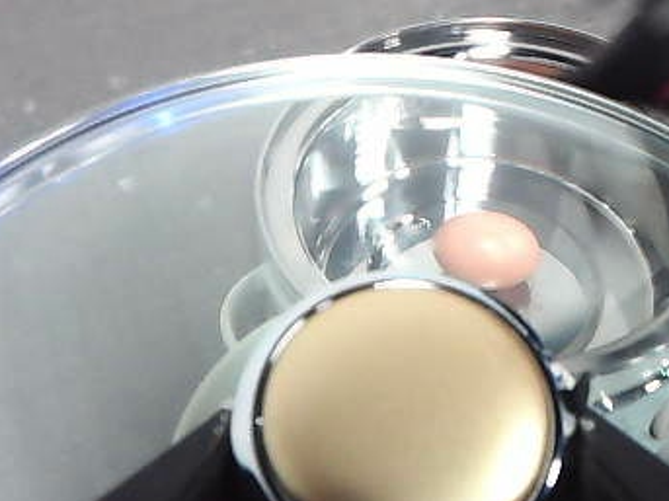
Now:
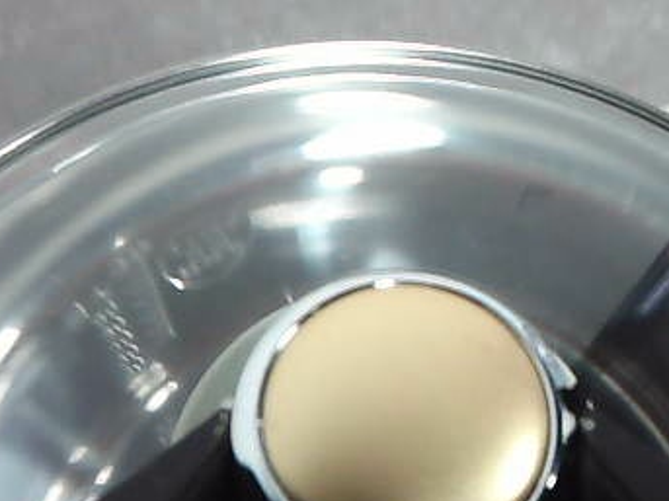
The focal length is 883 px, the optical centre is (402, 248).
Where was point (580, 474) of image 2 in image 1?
on the gripper
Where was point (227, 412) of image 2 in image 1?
on the gripper
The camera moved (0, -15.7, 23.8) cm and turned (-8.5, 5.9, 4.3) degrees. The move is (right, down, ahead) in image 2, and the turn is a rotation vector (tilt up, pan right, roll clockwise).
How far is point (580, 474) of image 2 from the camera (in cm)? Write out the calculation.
In image 1: it moves with the camera, so can't triangulate
Depth ≈ 11.0 cm
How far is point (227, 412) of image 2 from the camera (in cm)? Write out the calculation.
In image 1: it moves with the camera, so can't triangulate
Depth ≈ 12.4 cm
